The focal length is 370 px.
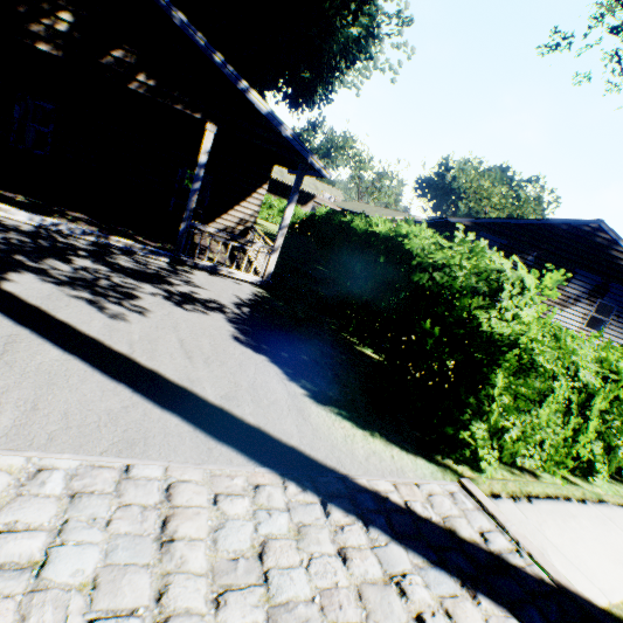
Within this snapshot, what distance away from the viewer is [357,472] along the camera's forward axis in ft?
14.1

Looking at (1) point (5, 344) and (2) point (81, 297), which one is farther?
(2) point (81, 297)

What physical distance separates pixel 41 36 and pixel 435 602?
11.5 metres

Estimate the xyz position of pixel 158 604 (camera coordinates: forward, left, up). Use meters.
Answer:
(2.32, 0.93, -1.80)

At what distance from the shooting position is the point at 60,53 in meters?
8.13

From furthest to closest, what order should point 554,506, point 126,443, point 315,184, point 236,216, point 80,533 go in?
1. point 315,184
2. point 236,216
3. point 554,506
4. point 126,443
5. point 80,533

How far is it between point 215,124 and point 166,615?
966 cm

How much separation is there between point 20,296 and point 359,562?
5.65 meters

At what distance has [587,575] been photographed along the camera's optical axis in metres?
3.80

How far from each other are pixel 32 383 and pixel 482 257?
219 inches

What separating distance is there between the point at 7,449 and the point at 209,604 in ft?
6.64

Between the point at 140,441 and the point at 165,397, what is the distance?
0.81 meters

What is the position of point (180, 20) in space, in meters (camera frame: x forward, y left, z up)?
(8.05, 2.74, 6.12)

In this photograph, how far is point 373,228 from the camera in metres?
9.72

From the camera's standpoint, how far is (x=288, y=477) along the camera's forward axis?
383 cm

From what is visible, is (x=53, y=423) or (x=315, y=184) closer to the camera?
(x=53, y=423)

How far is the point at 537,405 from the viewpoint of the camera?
16.2ft

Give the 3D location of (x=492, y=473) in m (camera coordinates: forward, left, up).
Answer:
(5.35, -2.66, -2.38)

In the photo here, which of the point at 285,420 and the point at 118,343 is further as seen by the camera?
the point at 118,343

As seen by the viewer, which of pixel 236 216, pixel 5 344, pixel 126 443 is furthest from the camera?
pixel 236 216

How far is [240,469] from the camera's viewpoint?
12.1 feet

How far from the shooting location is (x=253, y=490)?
3.50m

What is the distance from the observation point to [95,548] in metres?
2.53
